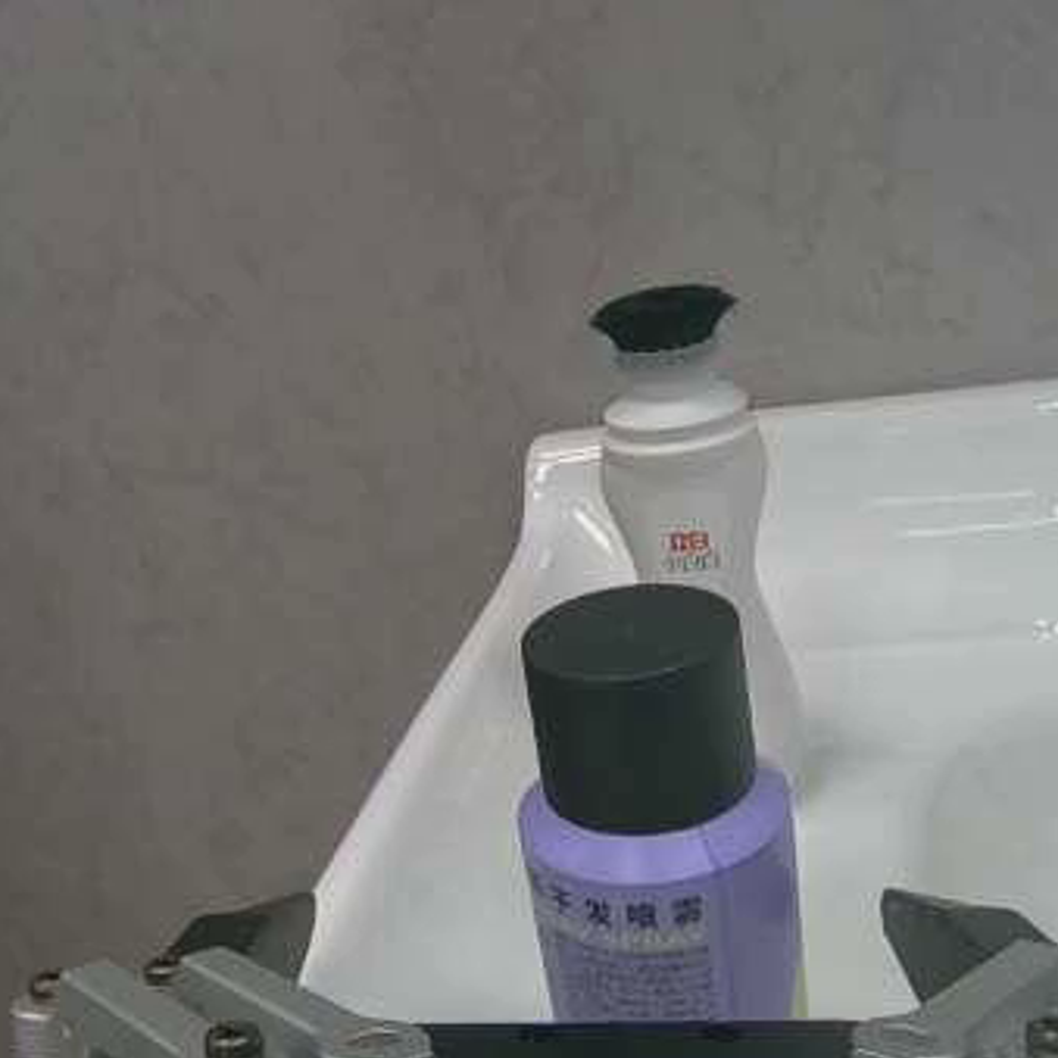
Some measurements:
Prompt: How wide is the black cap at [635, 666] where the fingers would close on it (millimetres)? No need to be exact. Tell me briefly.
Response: 32 mm

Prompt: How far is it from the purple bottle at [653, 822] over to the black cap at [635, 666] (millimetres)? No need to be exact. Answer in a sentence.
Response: My estimate is 23 mm.

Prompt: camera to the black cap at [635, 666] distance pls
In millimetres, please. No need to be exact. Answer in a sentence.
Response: The depth is 172 mm.

